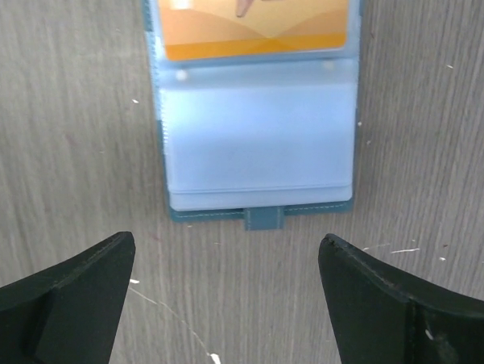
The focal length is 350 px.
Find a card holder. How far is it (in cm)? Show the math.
Location: (256, 117)
Edge pixels: (156, 114), (355, 115)
Size in the image = √((355 - 156)² + (115 - 114)²) = 199 px
Physical size ≈ 9.9 cm
Distance from the camera = focal length × physical size / size in the image = 350 × 9.9 / 199 = 17.4 cm
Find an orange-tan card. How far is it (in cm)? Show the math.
Location: (213, 28)
Edge pixels: (163, 30), (346, 30)
Size in the image = 346 - 163 = 183 px
Physical size ≈ 8.4 cm
Distance from the camera = focal length × physical size / size in the image = 350 × 8.4 / 183 = 16.1 cm
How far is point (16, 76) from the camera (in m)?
0.18
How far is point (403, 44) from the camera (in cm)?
17.2
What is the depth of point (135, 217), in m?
0.21
